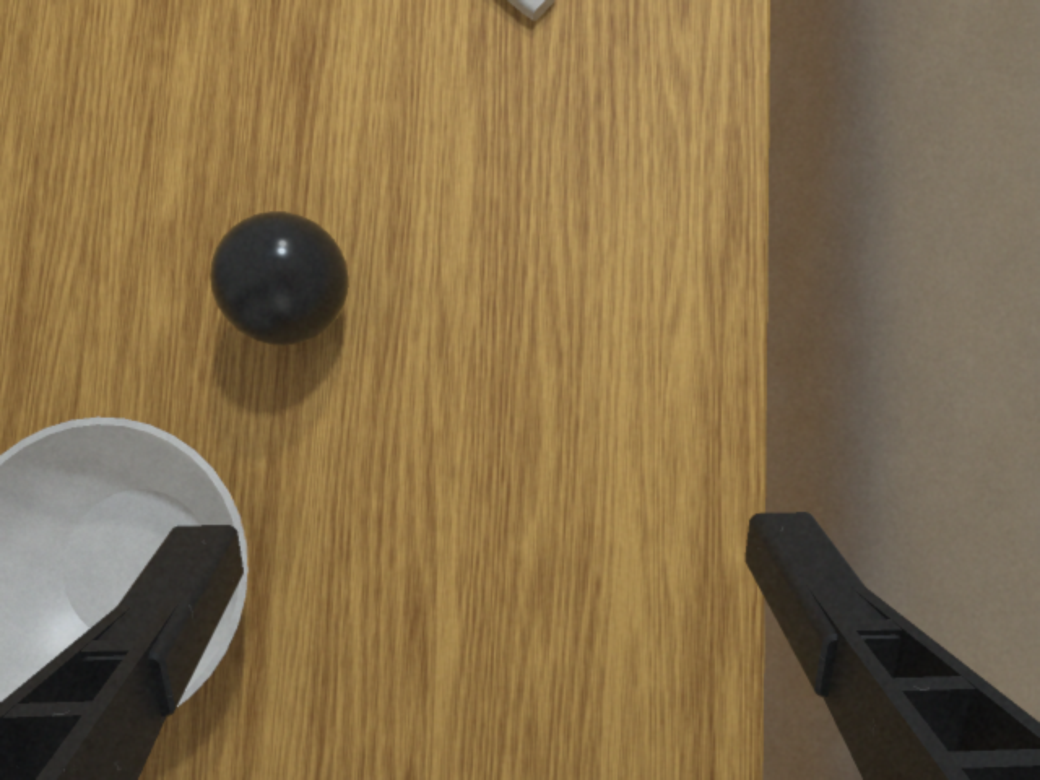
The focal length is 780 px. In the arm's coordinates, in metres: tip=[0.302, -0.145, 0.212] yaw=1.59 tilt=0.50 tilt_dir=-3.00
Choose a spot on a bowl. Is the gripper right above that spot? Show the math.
Bowl: at (96, 533)
Going straight down, the gripper lands at: (532, 505)
Error right in the image ≈ -0.195 m
Error up in the image ≈ -0.007 m
Image right, in the arm's axes = (cos(yaw), sin(yaw)) = (cos(1.59), sin(1.59)) = (-0.019, 1.000)
Image up, in the arm's axes = (-sin(yaw), cos(yaw)) = (-1.000, -0.019)
Move = error right · image right + error up · image up = -0.195 · (-0.019, 1.000) + (-0.007) · (-1.000, -0.019) = (0.011, -0.195) m
Target = tip + move = (0.302, -0.145) + (0.011, -0.195) = (0.313, -0.340) m
Distance to move = √(0.011² + (-0.195)²) = 0.195 m
Lined up (within 0.02 m)? 0.195 ≥ 0.02, so no
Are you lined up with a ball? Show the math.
Ball: at (278, 278)
Going straight down, the gripper lands at: (532, 505)
Error right in the image ≈ -0.096 m
Error up in the image ≈ 0.093 m
Image right, in the arm's axes = (cos(yaw), sin(yaw)) = (cos(1.59), sin(1.59)) = (-0.019, 1.000)
Image up, in the arm's axes = (-sin(yaw), cos(yaw)) = (-1.000, -0.019)
Move = error right · image right + error up · image up = -0.096 · (-0.019, 1.000) + 0.093 · (-1.000, -0.019) = (-0.091, -0.098) m
Target = tip + move = (0.302, -0.145) + (-0.091, -0.098) = (0.211, -0.243) m
Distance to move = √((-0.091)² + (-0.098)²) = 0.134 m
Lined up (within 0.02 m)? 0.134 ≥ 0.02, so no
